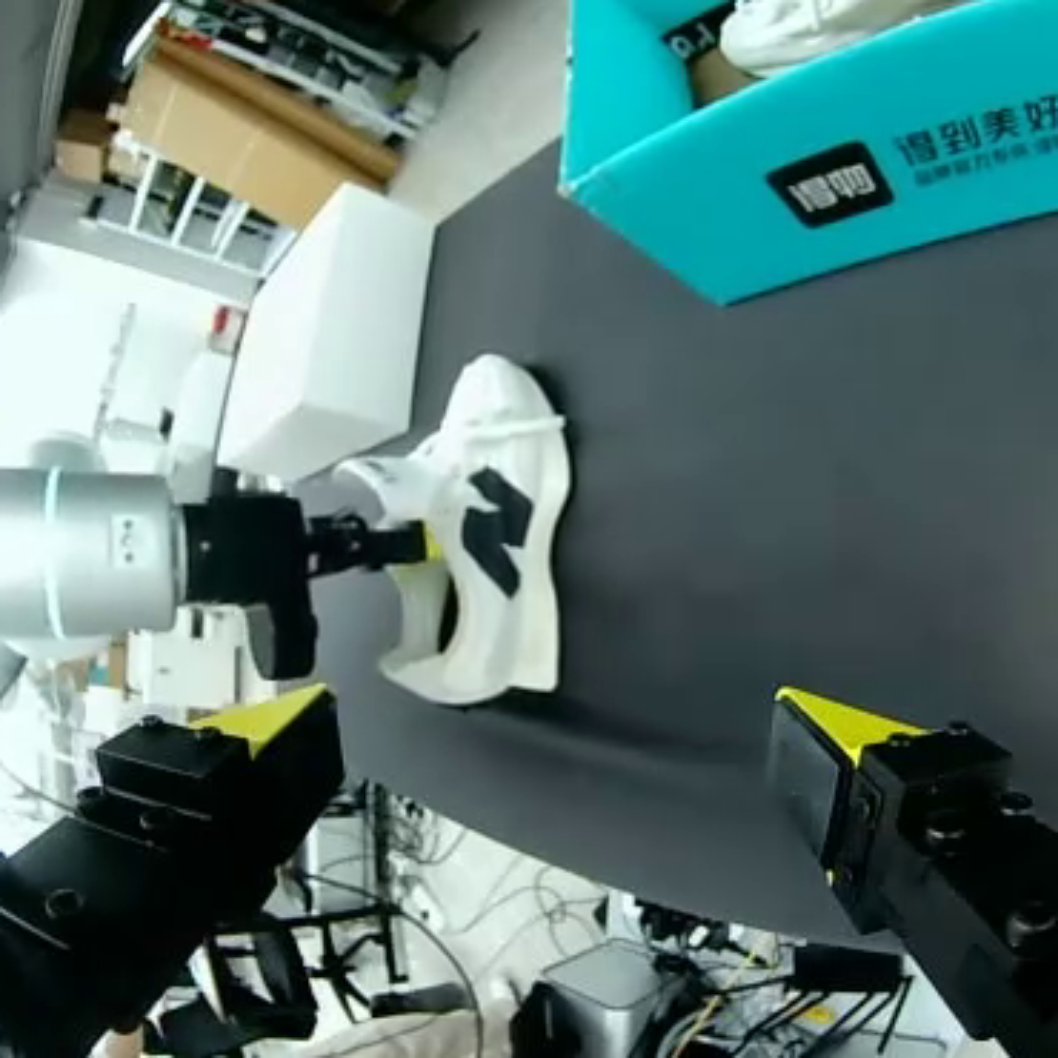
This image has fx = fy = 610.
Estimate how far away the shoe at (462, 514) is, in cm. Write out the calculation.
True size ≈ 22.0 cm
Opposite edges: (446, 415), (494, 697)
Size in pixels = √((494 − 446)² + (697 − 415)²) = 286 px
Depth = focal length × true size ÷ size in pixels = 610 × 22.0 ÷ 286 = 46.9 cm
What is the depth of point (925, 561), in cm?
27.5
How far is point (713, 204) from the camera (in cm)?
29.4
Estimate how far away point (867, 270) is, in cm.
32.4
